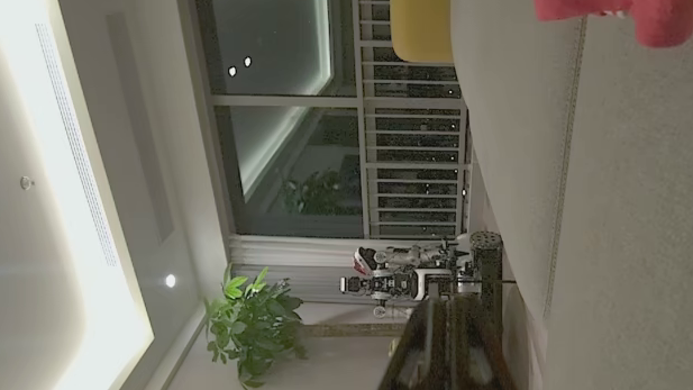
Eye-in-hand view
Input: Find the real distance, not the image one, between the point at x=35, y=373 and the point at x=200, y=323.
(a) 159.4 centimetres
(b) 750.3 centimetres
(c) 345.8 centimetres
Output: a
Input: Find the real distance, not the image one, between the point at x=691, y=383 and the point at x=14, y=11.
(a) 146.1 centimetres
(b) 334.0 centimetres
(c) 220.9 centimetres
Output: b
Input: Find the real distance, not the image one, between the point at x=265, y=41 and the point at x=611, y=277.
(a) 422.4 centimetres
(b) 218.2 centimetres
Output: a
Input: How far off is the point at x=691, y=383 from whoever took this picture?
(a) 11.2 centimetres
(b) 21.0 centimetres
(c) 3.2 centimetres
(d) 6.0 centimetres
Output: b
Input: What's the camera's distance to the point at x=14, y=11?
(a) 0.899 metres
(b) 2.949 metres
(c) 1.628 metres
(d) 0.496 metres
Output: b
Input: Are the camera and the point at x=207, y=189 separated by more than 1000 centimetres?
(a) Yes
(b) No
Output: b
